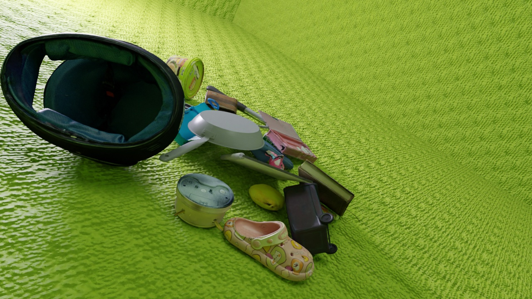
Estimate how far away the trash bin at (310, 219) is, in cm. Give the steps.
Edge pixels: (302, 182), (314, 254)
Physical span parallel to the image plane ≈ 16.5 cm
Apparent span = √((314 - 302)² + (254 - 182)²) = 73 px
Focal length ≈ 380 px
Depth = focal length × physical span / apparent span = 380 × 16.5 / 73 = 85.9 cm
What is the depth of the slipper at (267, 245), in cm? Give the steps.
Edge pixels: (228, 219), (311, 275)
Physical span parallel to the image plane ≈ 19.7 cm
Apparent span = √((311 - 228)² + (275 - 219)²) = 100 px
Depth = focal length × physical span / apparent span = 380 × 19.7 / 100 = 74.9 cm
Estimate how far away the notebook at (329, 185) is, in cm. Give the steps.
Edge pixels: (298, 167), (348, 205)
Physical span parallel to the image plane ≈ 16.1 cm
Apparent span = √((348 - 298)² + (205 - 167)²) = 63 px
Depth = focal length × physical span / apparent span = 380 × 16.1 / 63 = 97.1 cm
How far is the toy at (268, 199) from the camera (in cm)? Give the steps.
Edge pixels: (249, 188), (283, 205)
Physical span parallel to the image plane ≈ 9.3 cm
Apparent span = √((283 - 249)² + (205 - 188)²) = 38 px
Depth = focal length × physical span / apparent span = 380 × 9.3 / 38 = 93.0 cm
